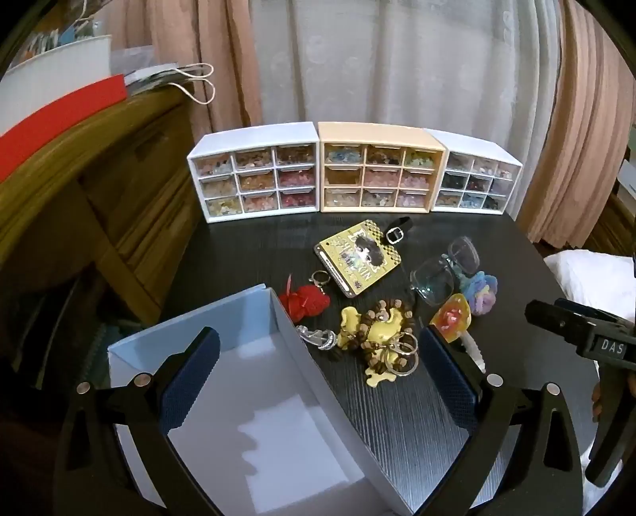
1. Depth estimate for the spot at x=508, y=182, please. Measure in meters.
0.325 m.
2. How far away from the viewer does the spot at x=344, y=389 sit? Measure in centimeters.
18.7 cm.
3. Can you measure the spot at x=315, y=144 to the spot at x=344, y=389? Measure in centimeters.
27.9 cm.
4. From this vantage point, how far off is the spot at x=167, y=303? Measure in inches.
9.8 in.
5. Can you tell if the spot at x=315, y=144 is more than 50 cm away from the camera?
No.
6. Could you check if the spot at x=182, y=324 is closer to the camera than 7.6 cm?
No.
